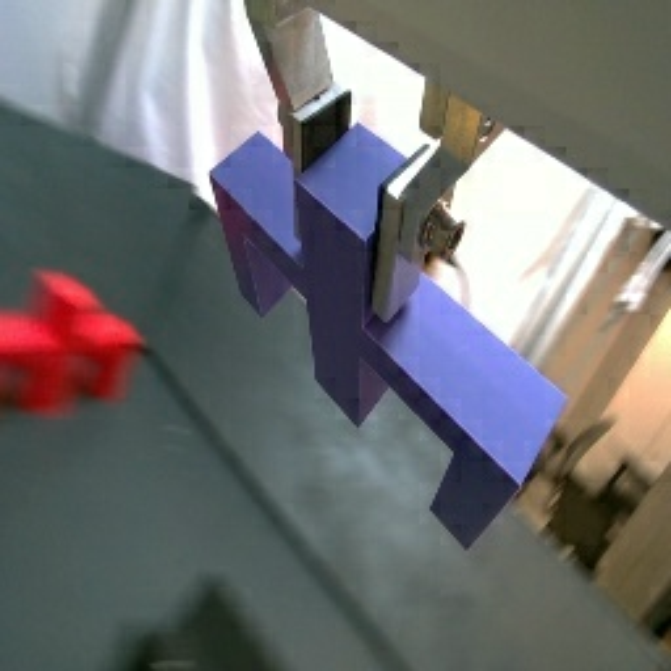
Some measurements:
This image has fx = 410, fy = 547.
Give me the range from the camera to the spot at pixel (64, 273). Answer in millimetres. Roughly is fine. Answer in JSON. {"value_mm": 476}
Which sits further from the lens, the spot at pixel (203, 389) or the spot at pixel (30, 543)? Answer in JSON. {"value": "spot at pixel (203, 389)"}
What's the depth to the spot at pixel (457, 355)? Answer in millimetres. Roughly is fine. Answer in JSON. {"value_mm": 140}
